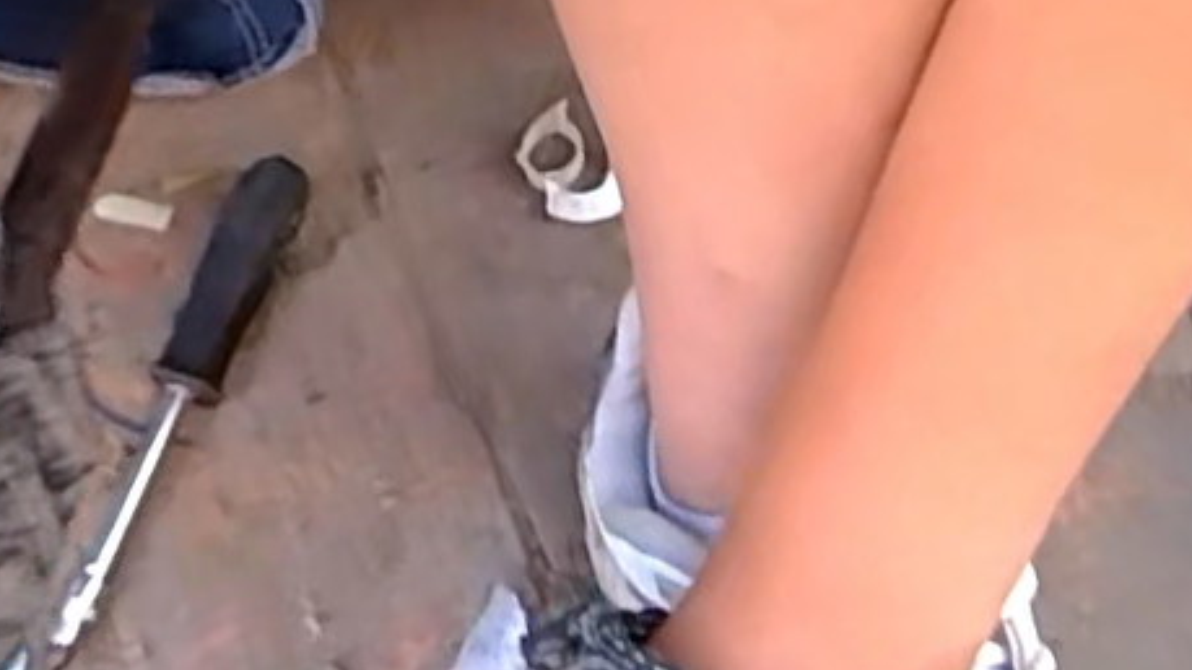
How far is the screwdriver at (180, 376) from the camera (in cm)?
46.1
